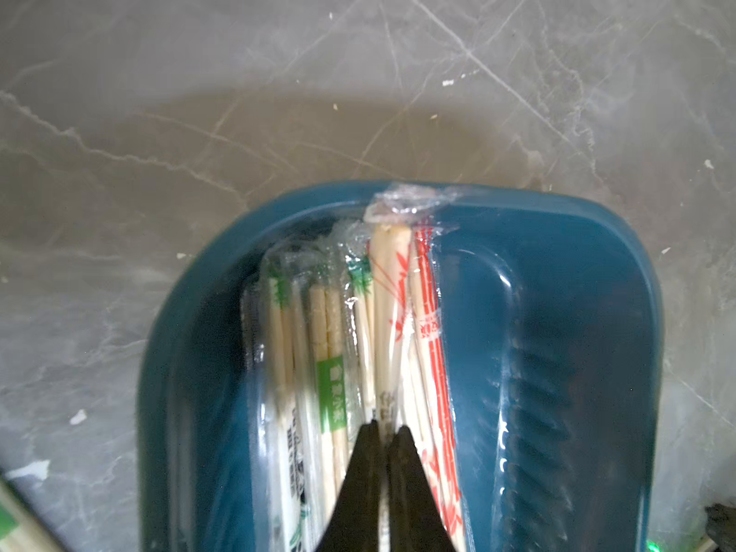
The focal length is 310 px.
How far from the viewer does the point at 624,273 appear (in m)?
0.11

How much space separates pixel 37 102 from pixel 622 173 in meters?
0.28

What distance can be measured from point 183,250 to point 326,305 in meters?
0.06

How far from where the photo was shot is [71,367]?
0.12 metres

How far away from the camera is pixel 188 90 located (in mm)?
117

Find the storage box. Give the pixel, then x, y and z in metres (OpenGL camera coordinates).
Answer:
(580, 267), at (0.086, 0.003, -0.122)

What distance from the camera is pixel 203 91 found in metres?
0.12

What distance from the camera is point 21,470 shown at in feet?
0.38

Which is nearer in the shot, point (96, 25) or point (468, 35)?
point (96, 25)

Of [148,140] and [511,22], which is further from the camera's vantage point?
[511,22]

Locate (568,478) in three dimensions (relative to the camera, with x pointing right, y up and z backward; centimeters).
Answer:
(9.3, -8.7, -14.1)

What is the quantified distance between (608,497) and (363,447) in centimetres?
11.8

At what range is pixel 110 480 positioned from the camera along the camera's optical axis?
124 millimetres

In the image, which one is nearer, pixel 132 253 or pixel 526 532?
pixel 132 253

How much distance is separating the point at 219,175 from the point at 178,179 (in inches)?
0.57

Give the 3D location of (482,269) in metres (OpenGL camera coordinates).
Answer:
(0.058, 0.003, -0.154)

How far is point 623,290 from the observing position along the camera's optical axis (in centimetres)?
11.2

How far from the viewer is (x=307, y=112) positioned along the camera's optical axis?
0.423 feet
